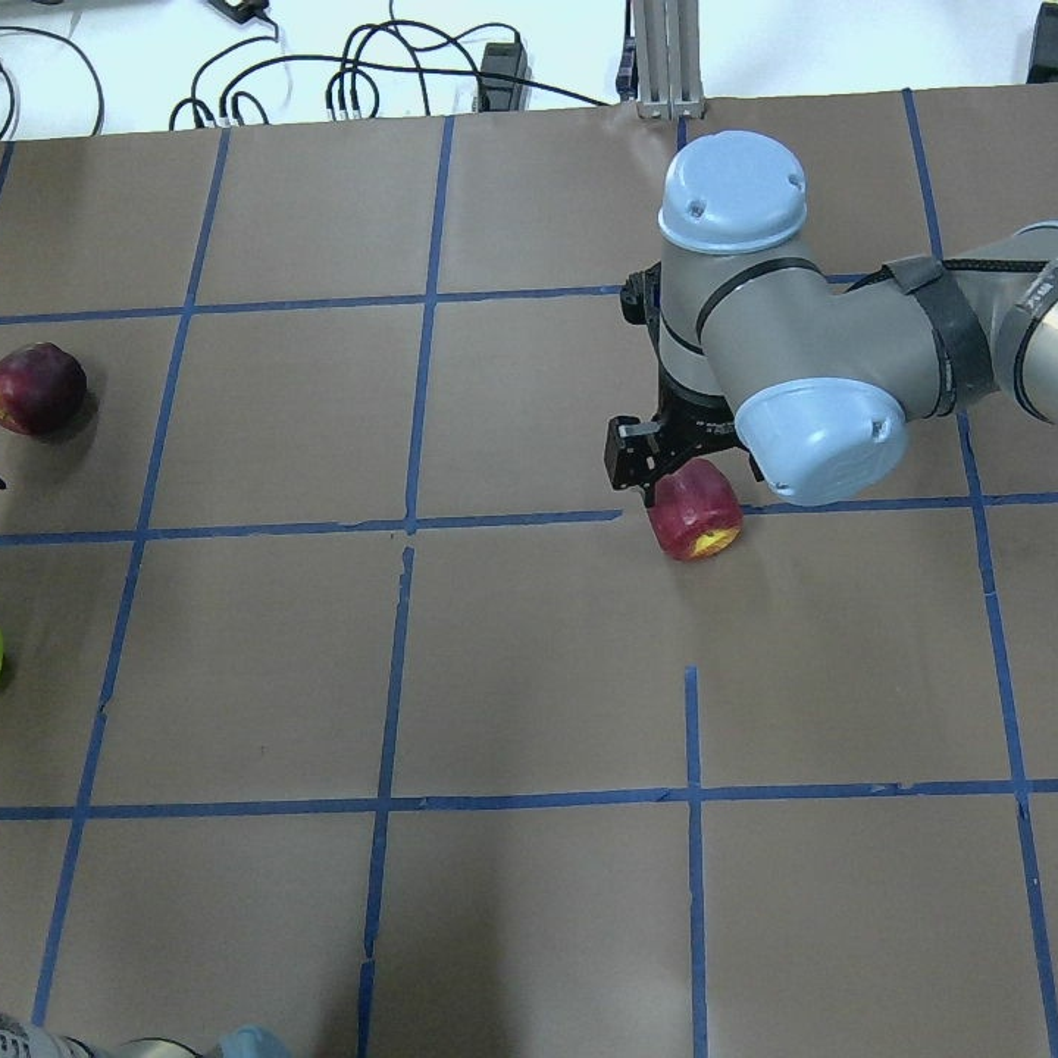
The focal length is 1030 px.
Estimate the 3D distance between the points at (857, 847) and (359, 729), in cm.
40.1
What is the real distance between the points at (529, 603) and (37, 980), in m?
0.454
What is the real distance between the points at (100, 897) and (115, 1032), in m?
0.097
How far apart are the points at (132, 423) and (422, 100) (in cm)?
51.4
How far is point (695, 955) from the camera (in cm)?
73.8
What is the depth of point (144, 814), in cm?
80.1
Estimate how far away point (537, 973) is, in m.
0.740
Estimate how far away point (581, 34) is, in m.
1.237
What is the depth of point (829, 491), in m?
0.525
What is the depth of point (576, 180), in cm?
104.3
